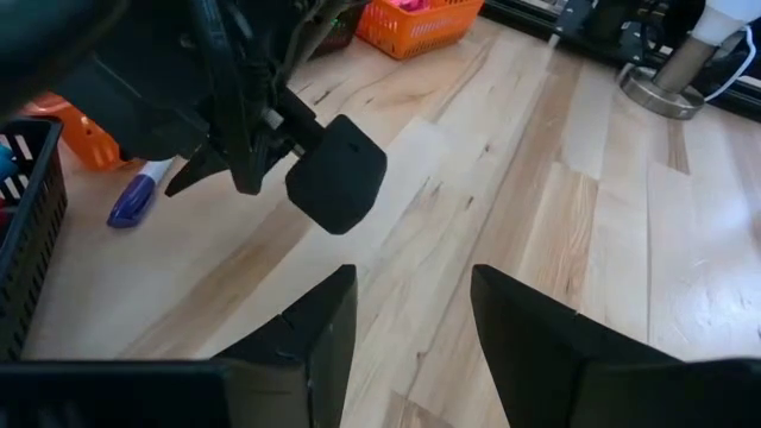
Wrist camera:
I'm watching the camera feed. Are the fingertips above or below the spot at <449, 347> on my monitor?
above
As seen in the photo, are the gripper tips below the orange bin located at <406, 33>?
yes
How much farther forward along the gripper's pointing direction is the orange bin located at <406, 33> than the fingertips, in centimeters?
34.7 cm
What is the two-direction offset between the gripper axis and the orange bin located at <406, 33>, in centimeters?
right by 1.3 cm and up by 9.9 cm
